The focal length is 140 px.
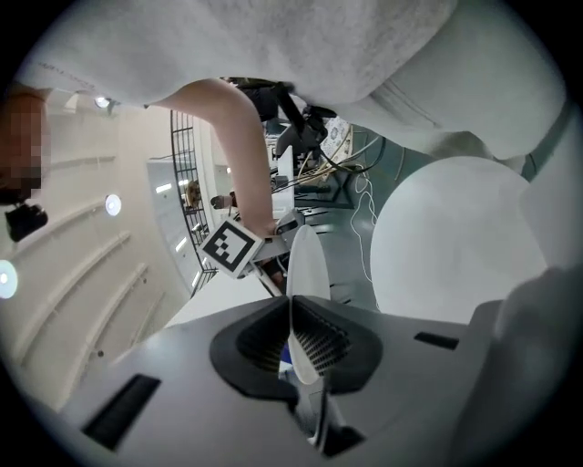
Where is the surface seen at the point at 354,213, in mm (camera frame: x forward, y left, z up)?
(1524, -757, 204)

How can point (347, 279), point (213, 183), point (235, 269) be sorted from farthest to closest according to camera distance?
point (213, 183), point (347, 279), point (235, 269)

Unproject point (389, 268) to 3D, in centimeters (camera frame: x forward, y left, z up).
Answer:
(39.1, -32.9, -12.5)

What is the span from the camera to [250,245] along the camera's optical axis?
0.587 feet

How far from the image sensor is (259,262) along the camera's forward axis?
18.7cm

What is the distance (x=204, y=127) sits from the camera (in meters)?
3.120

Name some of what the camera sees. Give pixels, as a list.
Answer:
- plate [307,269]

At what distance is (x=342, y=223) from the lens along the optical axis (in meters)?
1.779

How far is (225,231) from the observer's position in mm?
179

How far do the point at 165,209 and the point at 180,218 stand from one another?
100.6cm

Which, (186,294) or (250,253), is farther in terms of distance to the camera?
(186,294)

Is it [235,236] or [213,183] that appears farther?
[213,183]

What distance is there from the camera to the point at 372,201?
1219 mm

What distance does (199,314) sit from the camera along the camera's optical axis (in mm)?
1862

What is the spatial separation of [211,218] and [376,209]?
448.8 centimetres

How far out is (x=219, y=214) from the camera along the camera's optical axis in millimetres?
4147

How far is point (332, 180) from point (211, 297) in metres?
2.858

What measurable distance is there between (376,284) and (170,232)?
7.513 meters
